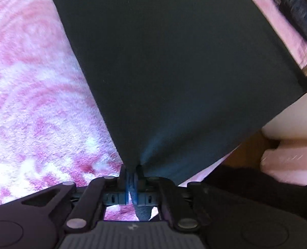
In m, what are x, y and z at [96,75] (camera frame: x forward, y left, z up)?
(0.183, 0.058, 0.051)

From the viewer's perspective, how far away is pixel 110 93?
0.186 metres

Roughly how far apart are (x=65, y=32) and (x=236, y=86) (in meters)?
0.226

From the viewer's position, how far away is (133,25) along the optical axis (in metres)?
0.197

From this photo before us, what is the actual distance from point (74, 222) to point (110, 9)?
21.4 centimetres

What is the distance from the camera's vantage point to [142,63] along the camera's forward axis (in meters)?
0.199

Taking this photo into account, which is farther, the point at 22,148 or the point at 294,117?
the point at 294,117

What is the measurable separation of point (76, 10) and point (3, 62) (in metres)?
0.101

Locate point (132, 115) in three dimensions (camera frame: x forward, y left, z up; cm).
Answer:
(19.0, 2.2, 0.9)

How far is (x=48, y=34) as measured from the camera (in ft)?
0.557

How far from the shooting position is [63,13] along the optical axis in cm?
17.4

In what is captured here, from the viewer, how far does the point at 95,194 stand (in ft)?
0.270

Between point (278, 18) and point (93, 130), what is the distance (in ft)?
2.549

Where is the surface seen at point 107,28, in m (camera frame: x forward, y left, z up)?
(0.187, 0.048, 0.107)

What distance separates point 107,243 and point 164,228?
21 mm

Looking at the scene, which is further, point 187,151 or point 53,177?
point 187,151

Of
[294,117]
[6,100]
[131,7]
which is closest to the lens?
[6,100]

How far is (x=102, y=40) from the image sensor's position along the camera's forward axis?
0.185 m

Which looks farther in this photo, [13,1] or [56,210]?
[13,1]

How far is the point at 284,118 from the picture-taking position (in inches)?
38.24

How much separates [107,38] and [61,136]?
114 mm

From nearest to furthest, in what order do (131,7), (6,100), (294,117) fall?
(6,100), (131,7), (294,117)

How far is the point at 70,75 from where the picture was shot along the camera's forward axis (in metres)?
0.176
